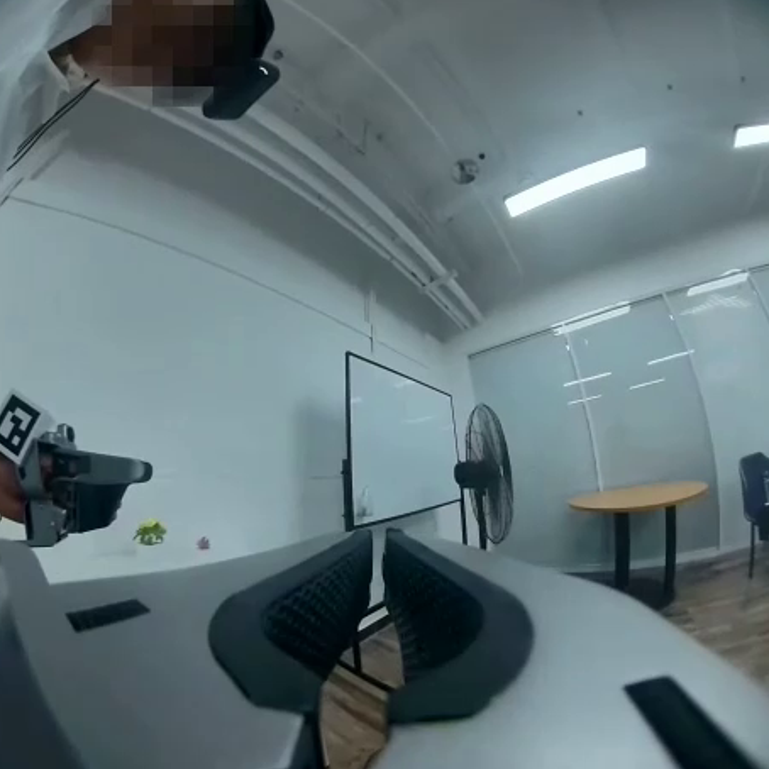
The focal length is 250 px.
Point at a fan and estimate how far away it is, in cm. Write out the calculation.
Location: (485, 473)
Endpoints: (456, 479), (510, 473)
Size in pixels = √((510 - 456)² + (479 - 473)²) = 54 px
True size ≈ 31.2 cm
Depth = focal length · true size / size in pixels = 250 · 31.2 / 54 = 144.4 cm
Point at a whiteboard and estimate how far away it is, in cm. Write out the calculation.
Location: (402, 424)
Endpoints: (403, 375), (403, 515)
Size in pixels = 515 - 375 = 140 px
True size ≈ 88.9 cm
Depth = focal length · true size / size in pixels = 250 · 88.9 / 140 = 158.8 cm
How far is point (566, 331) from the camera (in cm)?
226.2
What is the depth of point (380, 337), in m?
2.159
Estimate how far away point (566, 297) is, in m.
2.289
